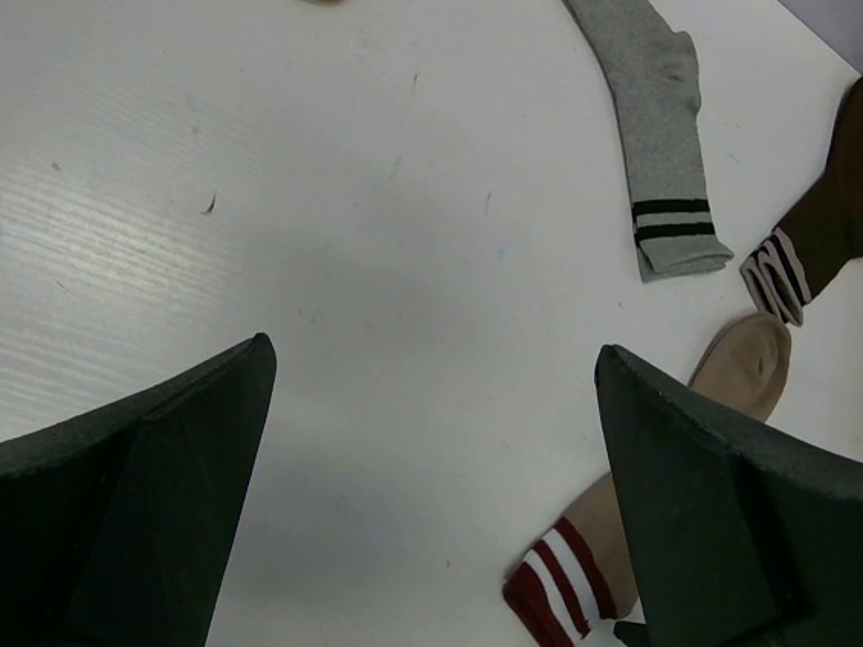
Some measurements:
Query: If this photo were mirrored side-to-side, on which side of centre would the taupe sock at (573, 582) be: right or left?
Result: left
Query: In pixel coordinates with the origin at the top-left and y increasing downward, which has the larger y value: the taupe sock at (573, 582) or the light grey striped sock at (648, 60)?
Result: the taupe sock
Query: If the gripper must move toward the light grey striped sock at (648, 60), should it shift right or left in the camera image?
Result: right
